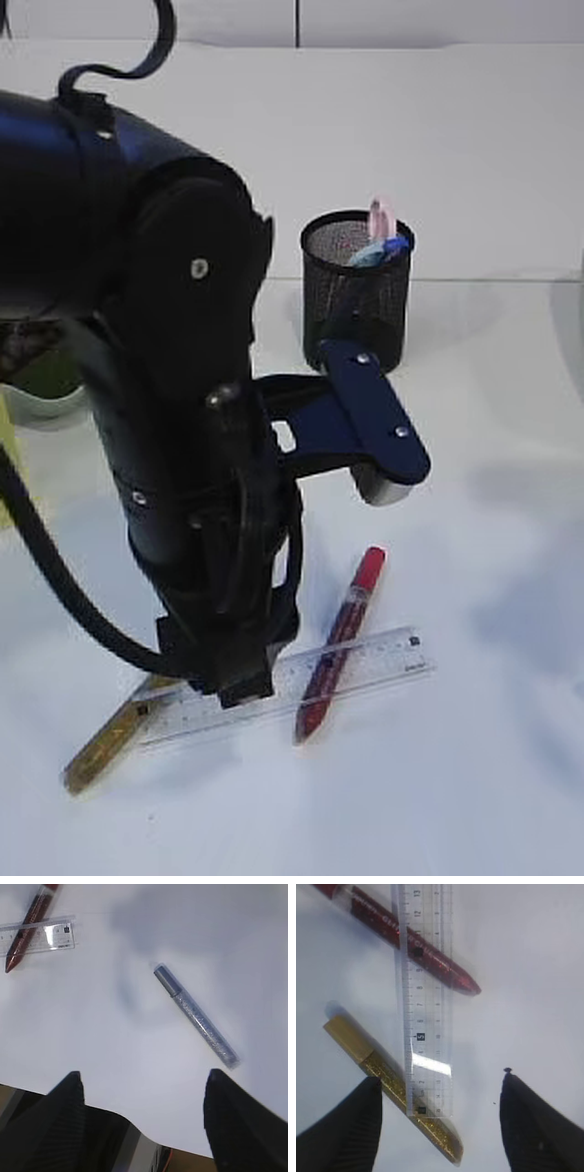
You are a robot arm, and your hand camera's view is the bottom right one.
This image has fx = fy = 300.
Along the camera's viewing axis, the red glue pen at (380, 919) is 16.4 centimetres out.
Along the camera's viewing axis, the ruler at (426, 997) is 18.5 centimetres out.
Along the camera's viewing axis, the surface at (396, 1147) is 22.1 centimetres out.
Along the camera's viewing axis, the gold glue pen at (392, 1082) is 19.5 centimetres out.
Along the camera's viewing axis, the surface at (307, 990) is 18.7 centimetres out.
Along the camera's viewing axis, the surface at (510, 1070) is 20.0 centimetres out.
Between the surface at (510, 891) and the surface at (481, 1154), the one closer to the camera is the surface at (510, 891).
